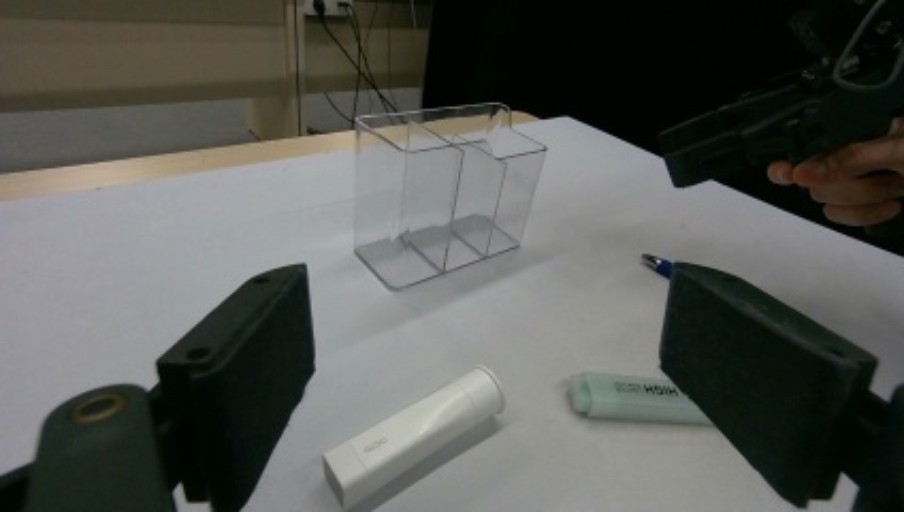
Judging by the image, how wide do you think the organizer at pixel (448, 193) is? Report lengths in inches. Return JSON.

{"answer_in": 5.3}

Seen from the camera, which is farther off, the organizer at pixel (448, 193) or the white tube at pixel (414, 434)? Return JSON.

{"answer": "organizer"}

